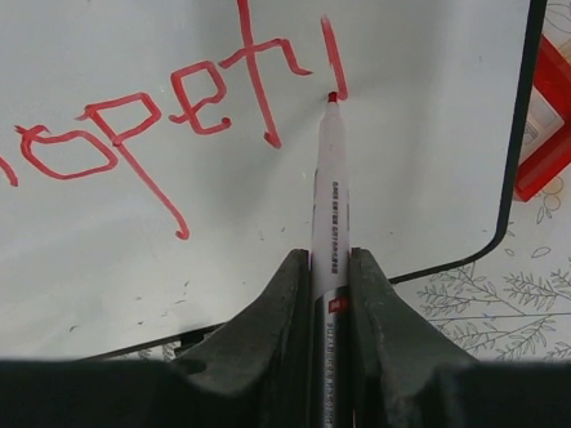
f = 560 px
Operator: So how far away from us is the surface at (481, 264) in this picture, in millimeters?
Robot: 313 millimeters.
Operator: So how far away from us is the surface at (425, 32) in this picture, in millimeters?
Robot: 173 millimeters.
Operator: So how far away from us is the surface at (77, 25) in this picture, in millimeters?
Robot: 154 millimeters.
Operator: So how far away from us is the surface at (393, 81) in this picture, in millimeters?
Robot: 188 millimeters.
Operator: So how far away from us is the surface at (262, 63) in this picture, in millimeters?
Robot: 173 millimeters.
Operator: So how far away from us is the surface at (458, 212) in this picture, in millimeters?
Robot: 259 millimeters.
